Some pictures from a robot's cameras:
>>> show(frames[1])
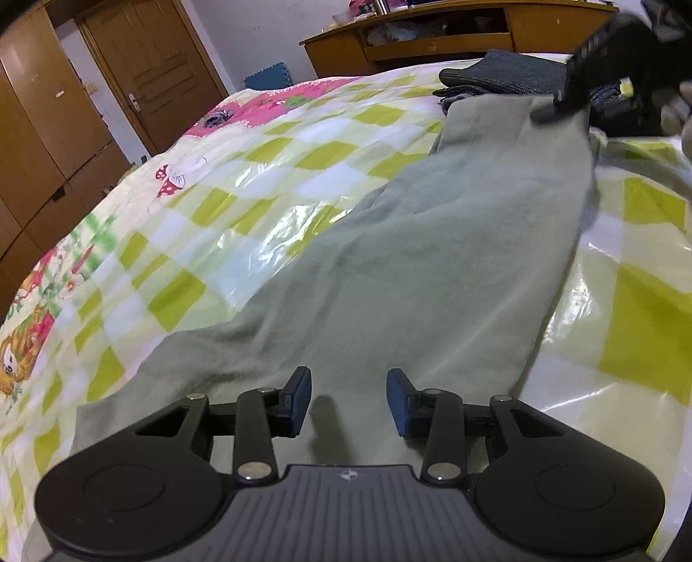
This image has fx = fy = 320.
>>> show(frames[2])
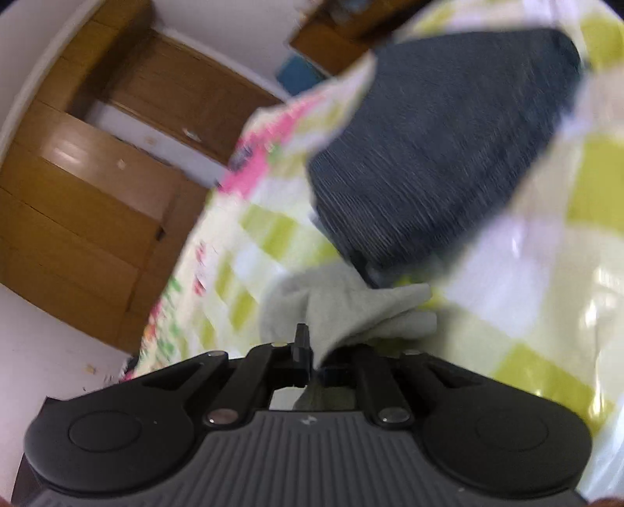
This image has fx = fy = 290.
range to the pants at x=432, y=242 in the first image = 0.179 m
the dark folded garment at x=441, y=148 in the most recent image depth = 0.150 m
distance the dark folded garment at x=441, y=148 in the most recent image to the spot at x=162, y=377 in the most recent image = 0.175 m
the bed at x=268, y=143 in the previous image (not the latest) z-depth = 0.415 m
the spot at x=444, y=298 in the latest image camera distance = 0.142 m
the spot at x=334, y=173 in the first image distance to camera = 0.296 m
